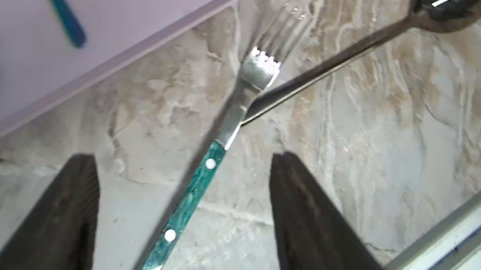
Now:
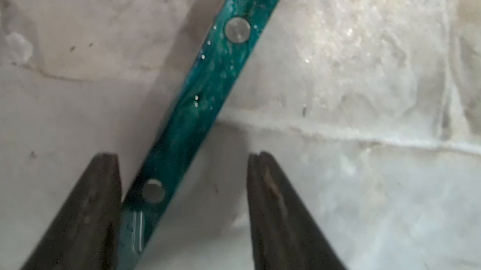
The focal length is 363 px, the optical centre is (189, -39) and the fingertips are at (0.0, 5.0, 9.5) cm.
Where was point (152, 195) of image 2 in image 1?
[169, 237]
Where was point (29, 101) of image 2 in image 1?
[119, 192]
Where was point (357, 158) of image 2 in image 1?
[255, 230]
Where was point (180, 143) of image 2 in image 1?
[183, 214]
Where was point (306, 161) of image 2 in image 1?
[234, 231]
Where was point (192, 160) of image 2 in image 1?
[187, 223]
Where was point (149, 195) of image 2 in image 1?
[167, 237]
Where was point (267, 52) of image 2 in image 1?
[220, 176]
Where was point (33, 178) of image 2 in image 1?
[113, 233]
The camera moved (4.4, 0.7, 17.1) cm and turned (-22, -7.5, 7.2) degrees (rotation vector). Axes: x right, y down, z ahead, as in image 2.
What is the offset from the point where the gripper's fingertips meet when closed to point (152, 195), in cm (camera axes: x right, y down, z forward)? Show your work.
Same point in image 1: (169, 237)
Lens distortion: small, but non-square pixels can throw off triangulation
Depth by eye ≈ 9.6 cm
Right of the camera ≈ -1.0 cm
Down from the camera ≈ 5.8 cm
Offset = (right, down, depth) - fingertips = (-1.0, 5.8, 9.6) - (0.0, 5.0, 9.5) = (-1.0, 0.8, 0.1) cm
Between the fingers? yes
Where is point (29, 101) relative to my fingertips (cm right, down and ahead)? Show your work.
Same point in image 1: (119, 192)
Lens distortion: small
With the camera's turn undone = (119, 192) rotated by (22, 7.5, -7.2) degrees = (191, 30)
Shift in x = 191 - 29 = 162 px
Pixels from centre = 191 - 189 = 2 px
Depth = (focal length × move right - pixels from centre × move ahead) / shift = (363 × 4.4 - 2 × 17.1) / 162 = (1597.2 - 34.2) / 162 = 1563 / 162 = 9.6 cm
Right of the camera ≈ -4.3 cm
Down from the camera ≈ 3.5 cm
Offset = (right, down, depth) - fingertips = (-4.3, 3.5, 9.6) - (0.0, 5.0, 9.5) = (-4.3, -1.5, 0.1) cm
Between the fingers? maybe
